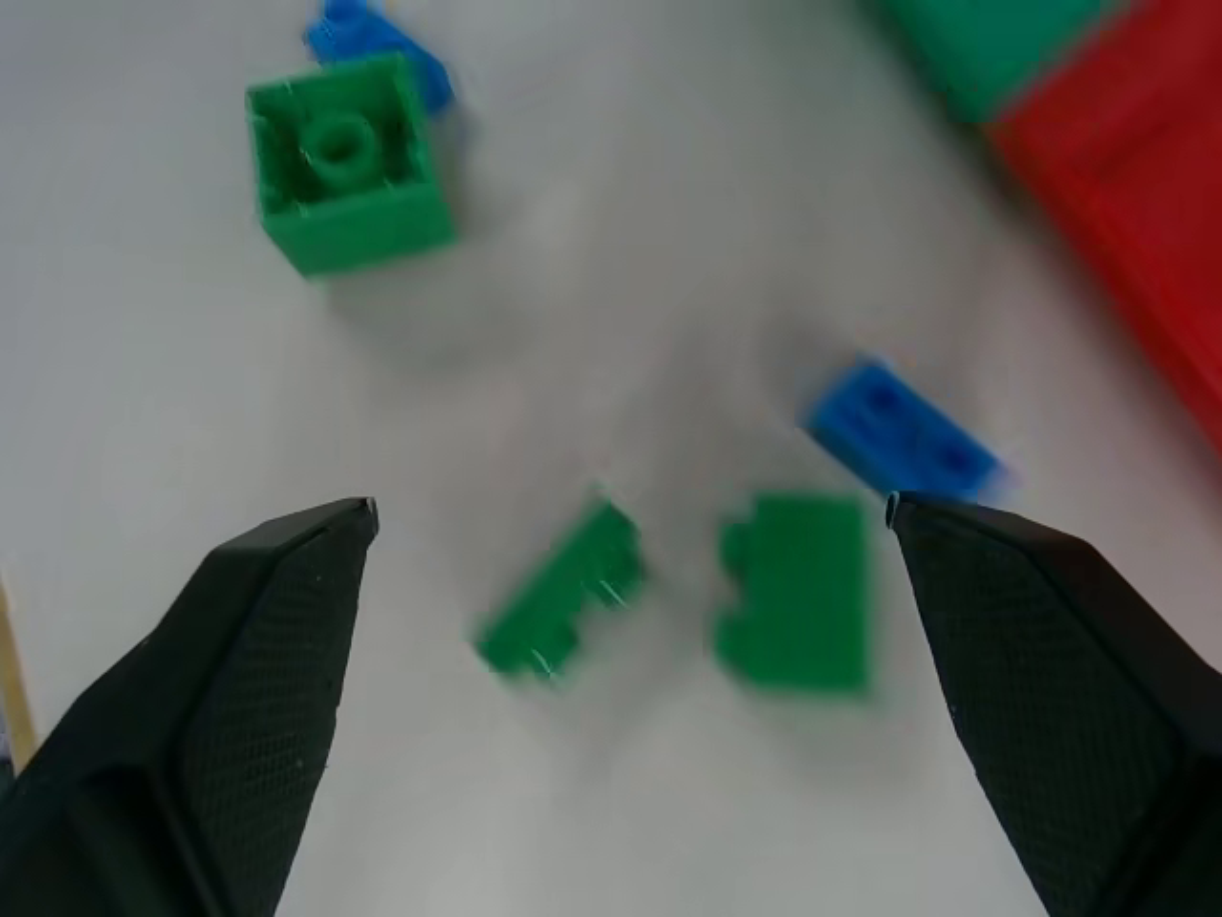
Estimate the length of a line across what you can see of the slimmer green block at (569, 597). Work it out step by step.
Physical size ≈ 3.4 cm
Opposite edges: (503, 673), (634, 524)
Size in the image = √((634 − 503)² + (673 − 524)²) = 198 px
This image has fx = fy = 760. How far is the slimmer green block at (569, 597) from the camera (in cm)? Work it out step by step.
Depth = focal length × physical size / size in the image = 760 × 3.4 / 198 = 13.1 cm
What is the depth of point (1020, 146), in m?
0.14
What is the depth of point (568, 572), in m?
0.13
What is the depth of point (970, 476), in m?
0.13
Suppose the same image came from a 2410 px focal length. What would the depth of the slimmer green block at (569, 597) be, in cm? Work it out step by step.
Depth = focal length × physical size / size in the image = 2410 × 3.4 / 198 = 41.4 cm
